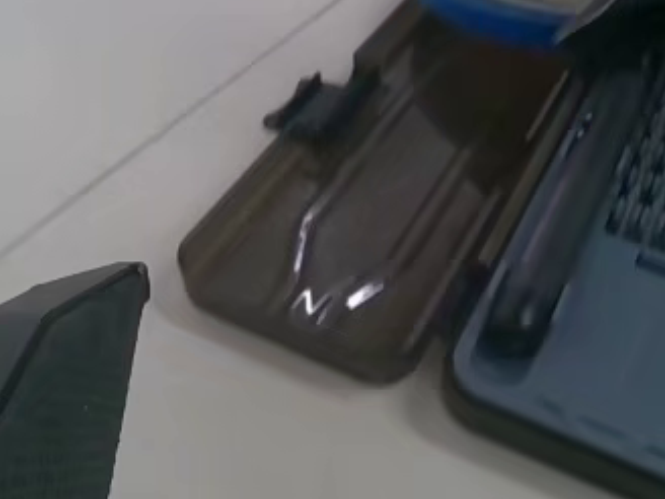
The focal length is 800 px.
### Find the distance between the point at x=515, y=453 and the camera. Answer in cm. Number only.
20.9

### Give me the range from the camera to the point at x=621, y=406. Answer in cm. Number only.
20.2

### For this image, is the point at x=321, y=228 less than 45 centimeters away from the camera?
Yes.

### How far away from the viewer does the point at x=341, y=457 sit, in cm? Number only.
20.8

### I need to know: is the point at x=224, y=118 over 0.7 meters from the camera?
No.

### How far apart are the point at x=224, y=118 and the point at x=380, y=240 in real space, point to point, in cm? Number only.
8.8

